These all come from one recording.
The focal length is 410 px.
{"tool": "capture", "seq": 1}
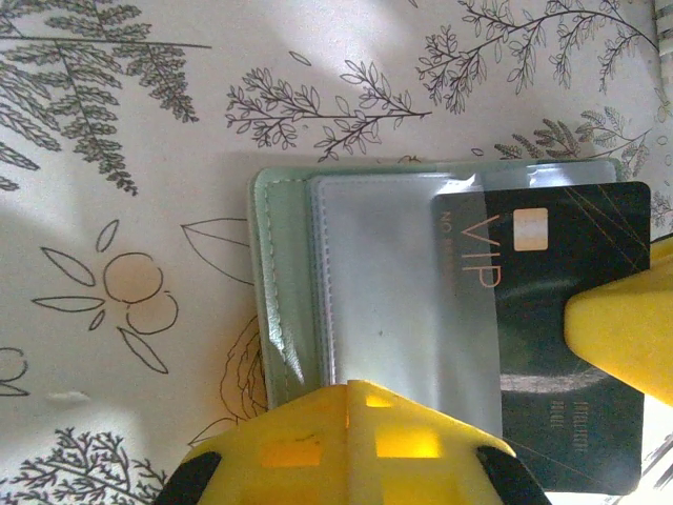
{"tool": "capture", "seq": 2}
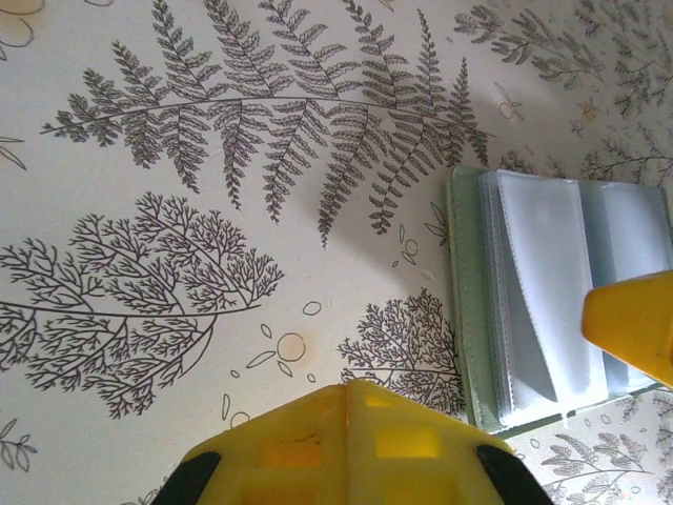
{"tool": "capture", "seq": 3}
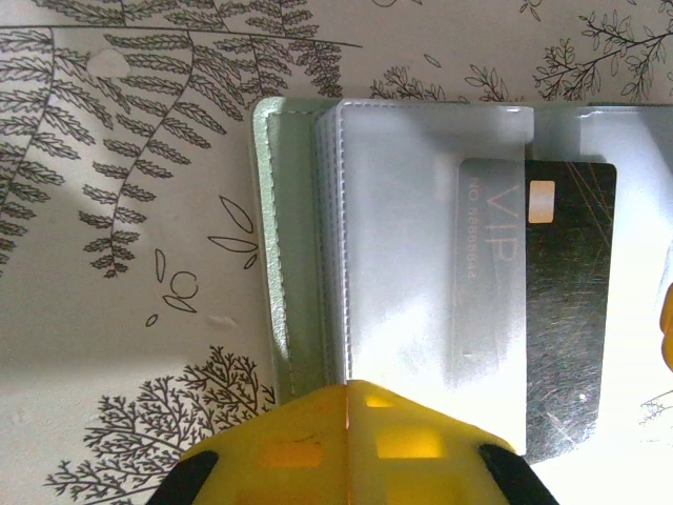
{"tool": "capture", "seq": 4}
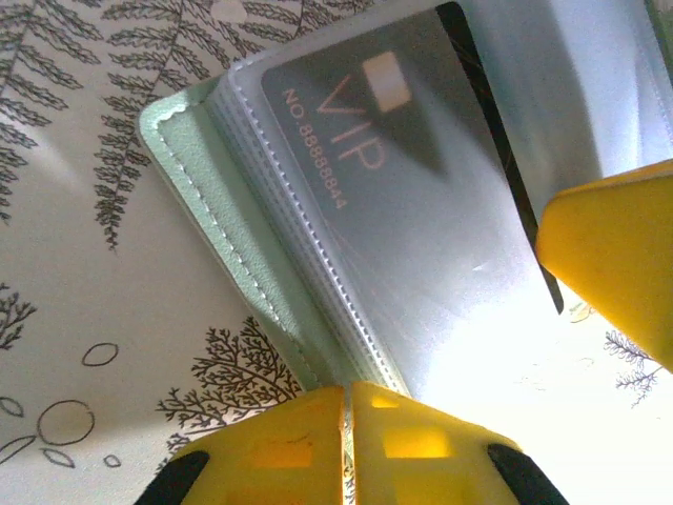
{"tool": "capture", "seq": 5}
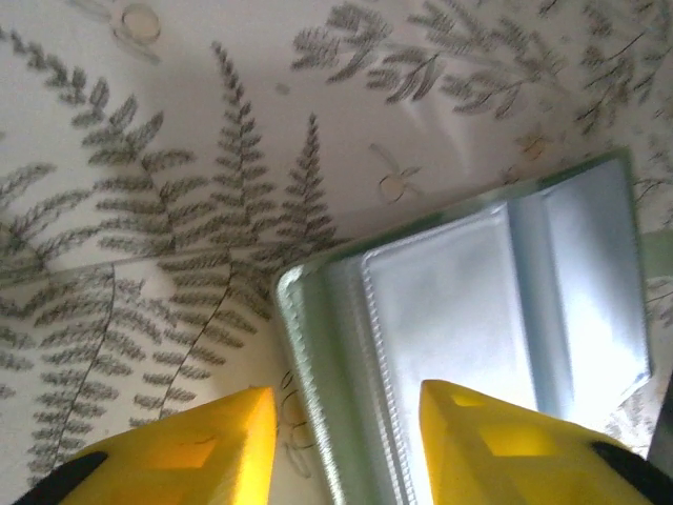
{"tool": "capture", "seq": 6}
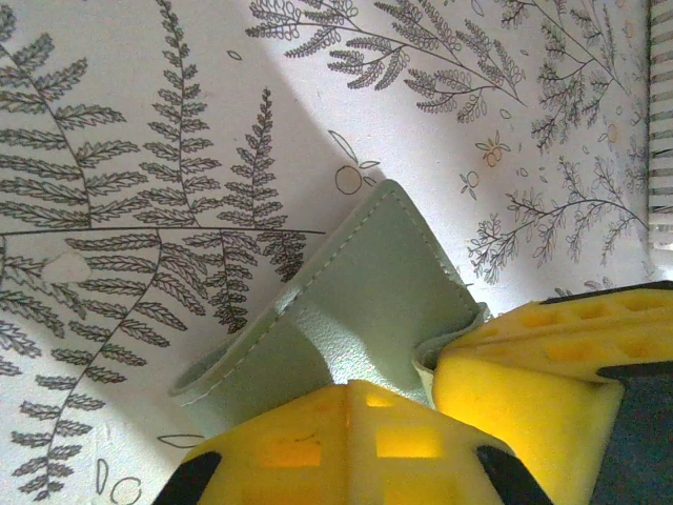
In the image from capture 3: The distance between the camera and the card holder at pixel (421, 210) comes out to 0.09 m.
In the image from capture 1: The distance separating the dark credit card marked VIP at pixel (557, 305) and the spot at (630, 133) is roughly 0.12 m.
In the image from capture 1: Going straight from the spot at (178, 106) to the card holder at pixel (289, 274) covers 0.04 m.
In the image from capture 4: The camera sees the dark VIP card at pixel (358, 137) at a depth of 0.08 m.
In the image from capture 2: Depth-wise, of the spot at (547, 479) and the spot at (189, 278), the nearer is the spot at (189, 278).
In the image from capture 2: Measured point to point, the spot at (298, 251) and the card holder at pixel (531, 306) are 0.09 m apart.
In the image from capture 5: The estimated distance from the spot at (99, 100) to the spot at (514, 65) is 0.13 m.
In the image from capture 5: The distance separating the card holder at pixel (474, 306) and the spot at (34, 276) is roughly 0.12 m.
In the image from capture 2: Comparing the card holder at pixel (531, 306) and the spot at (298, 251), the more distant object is the card holder at pixel (531, 306).
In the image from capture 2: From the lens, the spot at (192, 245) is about 0.12 m away.
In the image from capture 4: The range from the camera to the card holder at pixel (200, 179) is 0.08 m.
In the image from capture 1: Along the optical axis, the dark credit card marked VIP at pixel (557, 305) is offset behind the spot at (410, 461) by 0.05 m.
